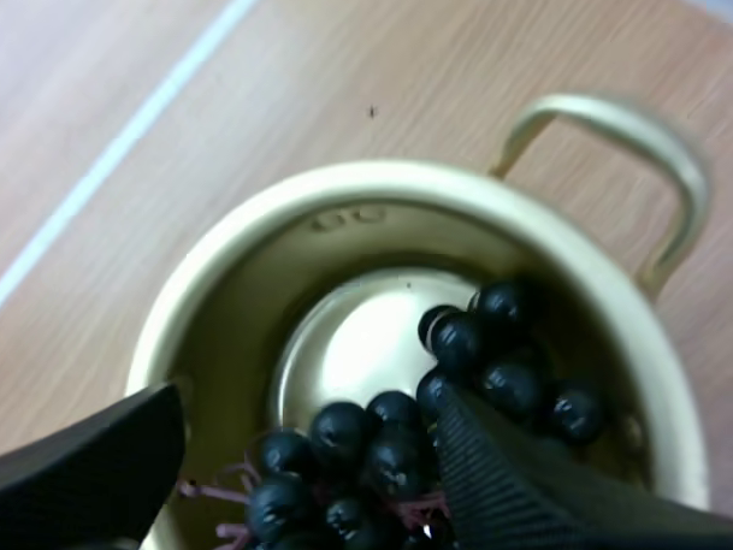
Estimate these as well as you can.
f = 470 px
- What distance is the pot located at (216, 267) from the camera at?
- 15.3 cm
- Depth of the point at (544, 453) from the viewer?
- 7.9 cm
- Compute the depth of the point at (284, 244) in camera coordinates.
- 16.1 cm
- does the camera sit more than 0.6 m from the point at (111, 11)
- no
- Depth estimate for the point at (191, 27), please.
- 25.7 cm
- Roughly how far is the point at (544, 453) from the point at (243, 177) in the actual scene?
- 19.8 cm
